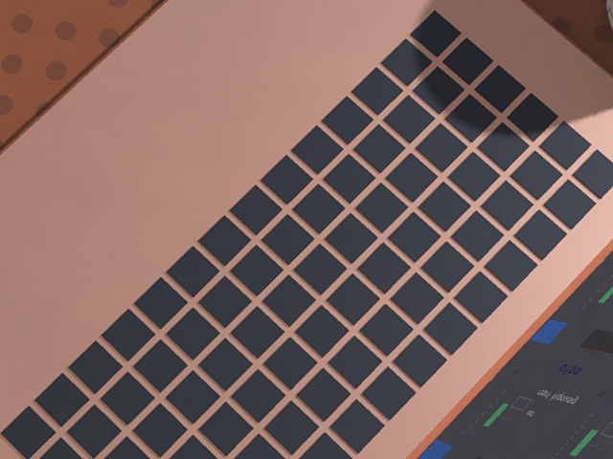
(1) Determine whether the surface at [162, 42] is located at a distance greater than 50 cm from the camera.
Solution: yes
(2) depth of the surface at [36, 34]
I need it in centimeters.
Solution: 70.6 cm
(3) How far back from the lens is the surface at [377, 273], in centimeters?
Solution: 66.0 cm
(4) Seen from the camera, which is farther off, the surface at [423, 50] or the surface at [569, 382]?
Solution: the surface at [423, 50]
